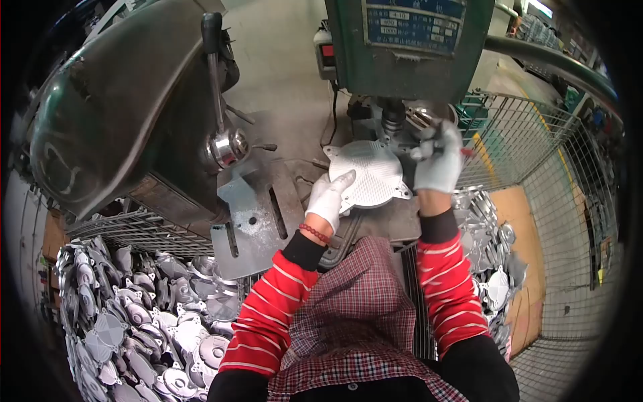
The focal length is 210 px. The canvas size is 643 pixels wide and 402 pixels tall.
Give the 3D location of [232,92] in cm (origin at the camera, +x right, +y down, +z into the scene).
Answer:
(-56.8, -68.8, 115.7)

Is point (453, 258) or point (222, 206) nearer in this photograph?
point (453, 258)

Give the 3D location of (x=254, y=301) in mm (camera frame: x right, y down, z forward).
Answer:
(-108, 176, 301)

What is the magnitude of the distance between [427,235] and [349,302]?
12.25 inches

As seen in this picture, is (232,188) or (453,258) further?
(232,188)

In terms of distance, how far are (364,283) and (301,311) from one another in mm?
190

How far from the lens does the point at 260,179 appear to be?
52.3 centimetres

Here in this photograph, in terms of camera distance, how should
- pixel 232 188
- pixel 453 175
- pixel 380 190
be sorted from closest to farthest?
pixel 453 175
pixel 380 190
pixel 232 188

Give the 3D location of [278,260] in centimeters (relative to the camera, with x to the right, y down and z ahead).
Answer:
(-6.6, 10.5, 32.3)

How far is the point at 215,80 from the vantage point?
213 millimetres

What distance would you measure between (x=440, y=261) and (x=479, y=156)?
66.3 cm

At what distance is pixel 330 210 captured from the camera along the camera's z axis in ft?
1.091

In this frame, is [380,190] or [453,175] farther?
[380,190]

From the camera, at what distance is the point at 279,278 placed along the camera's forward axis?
12.34 inches

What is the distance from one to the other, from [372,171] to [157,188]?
35.3 centimetres

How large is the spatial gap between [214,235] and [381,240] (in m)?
0.502

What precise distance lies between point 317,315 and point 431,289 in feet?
1.060

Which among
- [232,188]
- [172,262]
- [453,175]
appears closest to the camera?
[453,175]

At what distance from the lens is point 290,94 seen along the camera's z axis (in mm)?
1199

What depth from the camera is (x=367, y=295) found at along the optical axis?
50.1 cm

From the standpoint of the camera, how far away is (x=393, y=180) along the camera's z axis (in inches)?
14.28

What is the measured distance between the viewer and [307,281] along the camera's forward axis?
312 mm

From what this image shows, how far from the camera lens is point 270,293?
307mm
